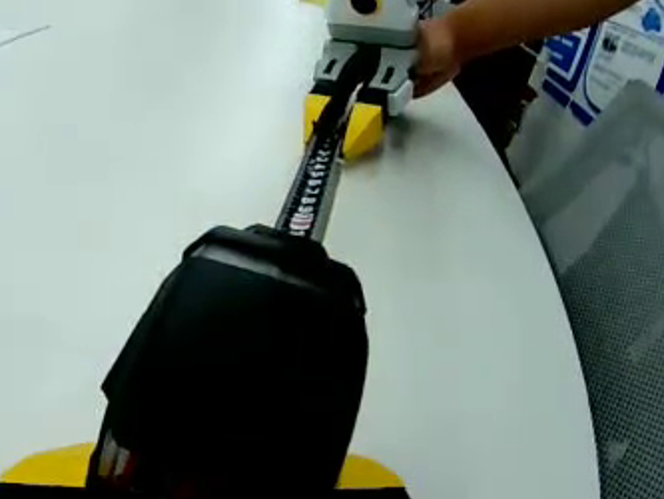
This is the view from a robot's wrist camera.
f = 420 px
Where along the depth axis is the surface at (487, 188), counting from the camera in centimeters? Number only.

37.9

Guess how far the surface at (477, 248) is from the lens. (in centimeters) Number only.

28.6

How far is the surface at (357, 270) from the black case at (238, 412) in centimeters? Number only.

16.1

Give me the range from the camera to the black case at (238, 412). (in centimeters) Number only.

6.3

